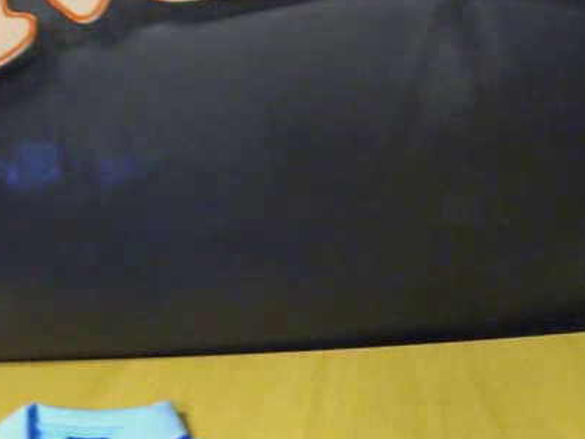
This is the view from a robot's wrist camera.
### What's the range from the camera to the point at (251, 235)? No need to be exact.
0.38 metres

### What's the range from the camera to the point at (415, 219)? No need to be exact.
0.36 metres

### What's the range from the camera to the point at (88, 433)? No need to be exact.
0.29 metres

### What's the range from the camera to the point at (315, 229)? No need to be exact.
0.37 metres

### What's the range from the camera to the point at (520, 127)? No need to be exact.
0.34 metres

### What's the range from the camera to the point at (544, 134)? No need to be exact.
0.34 metres

